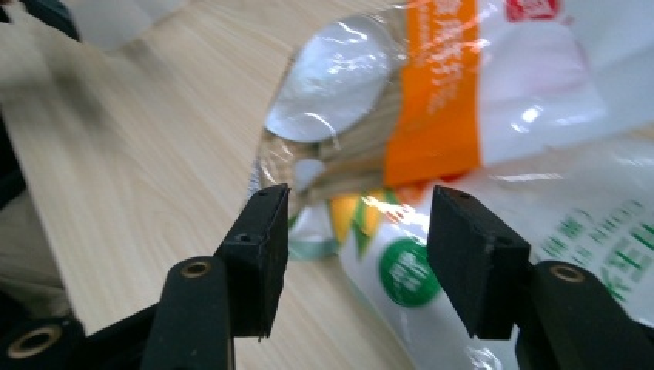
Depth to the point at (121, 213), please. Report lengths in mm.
Roughly 232 mm.

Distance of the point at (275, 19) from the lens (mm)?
Roughly 300 mm.

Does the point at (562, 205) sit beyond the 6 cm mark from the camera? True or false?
True.

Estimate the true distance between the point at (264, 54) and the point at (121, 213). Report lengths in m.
Roughly 0.165 m.

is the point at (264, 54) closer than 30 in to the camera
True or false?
True.

